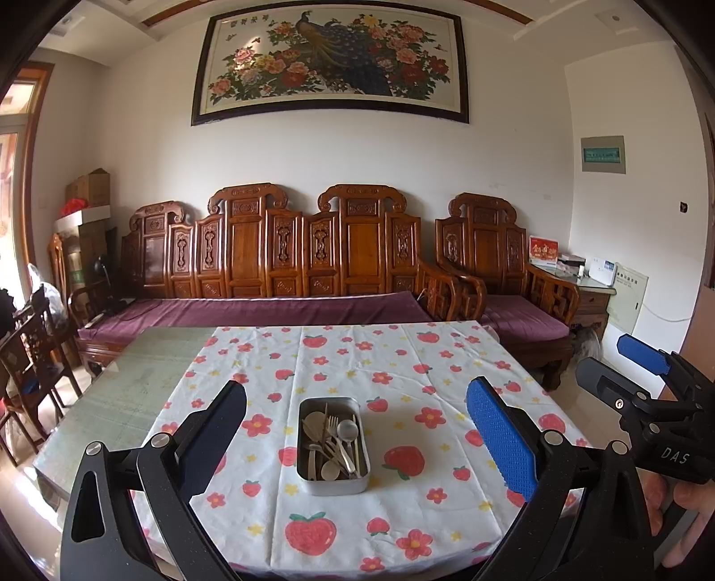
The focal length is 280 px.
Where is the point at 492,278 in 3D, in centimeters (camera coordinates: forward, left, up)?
(166.5, -89.8, 17.0)

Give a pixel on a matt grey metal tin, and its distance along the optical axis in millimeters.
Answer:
(333, 481), 367 millimeters

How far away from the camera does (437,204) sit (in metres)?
1.61

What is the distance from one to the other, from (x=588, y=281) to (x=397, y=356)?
5.264ft

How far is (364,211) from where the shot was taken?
61.30 inches

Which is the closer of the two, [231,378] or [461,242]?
[231,378]

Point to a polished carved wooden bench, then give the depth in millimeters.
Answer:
[291, 250], 1563 millimeters

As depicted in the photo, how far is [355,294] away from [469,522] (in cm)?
138.4

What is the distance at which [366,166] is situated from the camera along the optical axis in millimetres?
1509

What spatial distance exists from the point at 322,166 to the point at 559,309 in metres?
1.67

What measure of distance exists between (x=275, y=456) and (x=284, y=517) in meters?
0.14

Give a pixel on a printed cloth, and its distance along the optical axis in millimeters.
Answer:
[402,358], 803 millimeters

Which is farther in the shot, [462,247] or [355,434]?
[462,247]

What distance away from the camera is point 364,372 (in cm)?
73.8

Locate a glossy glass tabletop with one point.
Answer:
(134, 380)

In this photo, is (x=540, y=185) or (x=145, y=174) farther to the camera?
(x=540, y=185)

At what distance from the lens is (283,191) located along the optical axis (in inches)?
58.73

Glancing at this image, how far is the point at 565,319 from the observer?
1255mm

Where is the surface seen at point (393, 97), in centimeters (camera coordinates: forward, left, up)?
(133.1, -22.8, 127.5)

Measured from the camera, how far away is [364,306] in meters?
1.43

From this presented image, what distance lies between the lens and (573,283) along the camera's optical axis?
3.987 ft
